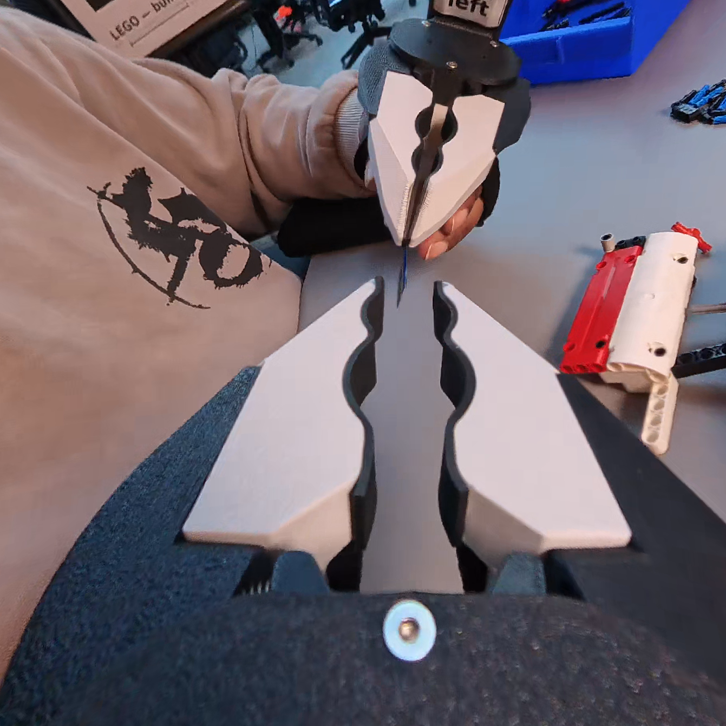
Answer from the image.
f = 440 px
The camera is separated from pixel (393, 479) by 24 centimeters.
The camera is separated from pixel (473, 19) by 22 centimeters.
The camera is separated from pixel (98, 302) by 29 centimeters.
